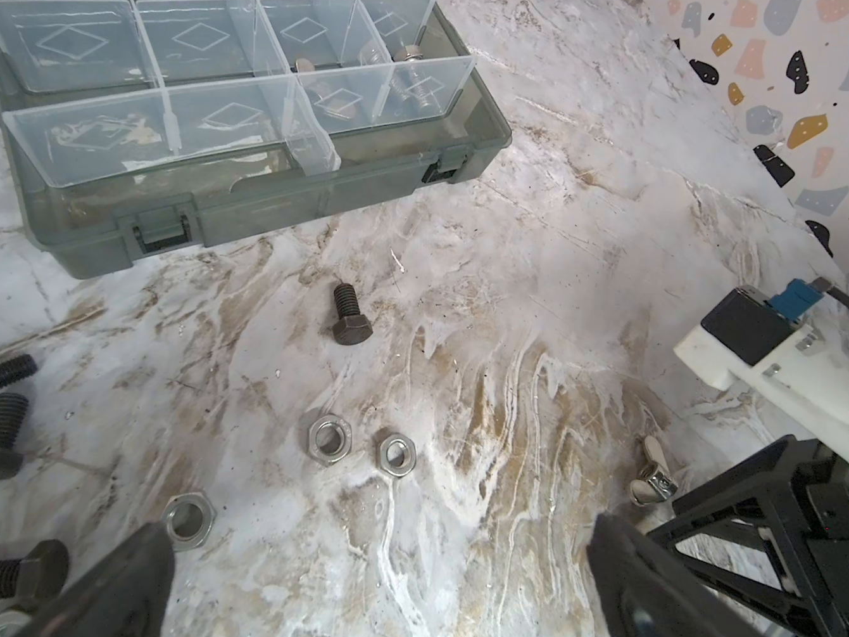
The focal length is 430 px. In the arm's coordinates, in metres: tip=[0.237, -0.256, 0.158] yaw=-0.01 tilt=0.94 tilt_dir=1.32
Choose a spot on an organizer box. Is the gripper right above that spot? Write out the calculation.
Organizer box: at (244, 213)
Going straight down, the gripper lands at: (299, 525)
Error right in the image: about -0.047 m
Error up in the image: about 0.150 m
Image right, in the arm's axes = (cos(yaw), sin(yaw)) = (cos(-0.01), sin(-0.01)) = (1.000, -0.010)
Image up, in the arm's axes = (-sin(yaw), cos(yaw)) = (0.010, 1.000)
Move = error right * image right + error up * image up = -0.047 * (1.000, -0.010) + 0.150 * (0.010, 1.000) = (-0.045, 0.150) m
Goal = tip + move = (0.237, -0.256) + (-0.045, 0.150) = (0.192, -0.106) m
Distance to move = sqrt((-0.045)^2 + 0.150^2) = 0.157 m
Lined up (within 0.02 m)? 0.157 >= 0.02, so no
